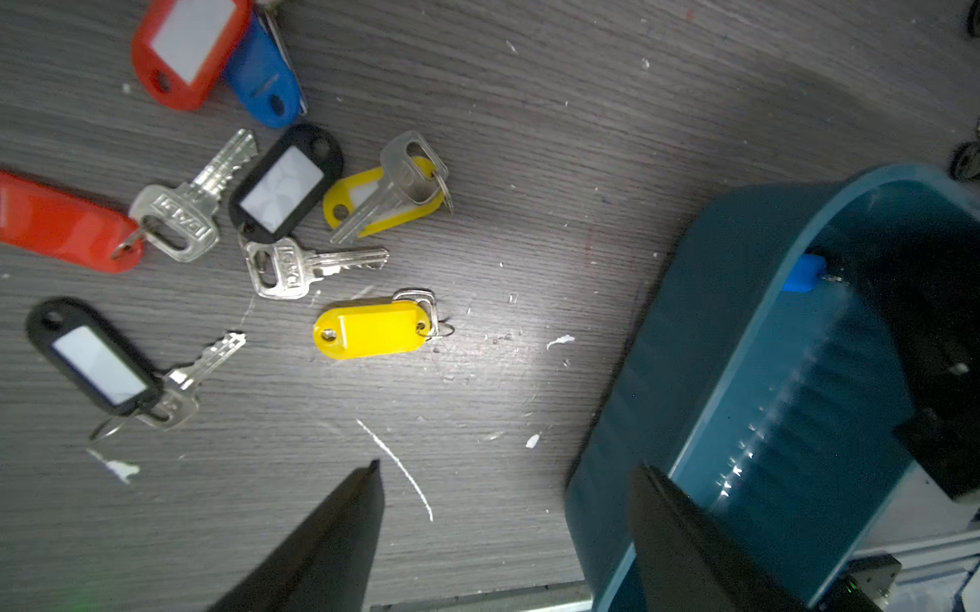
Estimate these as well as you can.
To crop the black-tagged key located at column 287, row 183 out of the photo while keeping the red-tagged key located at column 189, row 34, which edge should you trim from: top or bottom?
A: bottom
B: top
A
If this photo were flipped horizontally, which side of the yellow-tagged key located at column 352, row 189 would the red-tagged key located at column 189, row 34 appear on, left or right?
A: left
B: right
B
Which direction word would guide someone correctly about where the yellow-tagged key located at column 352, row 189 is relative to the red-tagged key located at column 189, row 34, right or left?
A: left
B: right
B
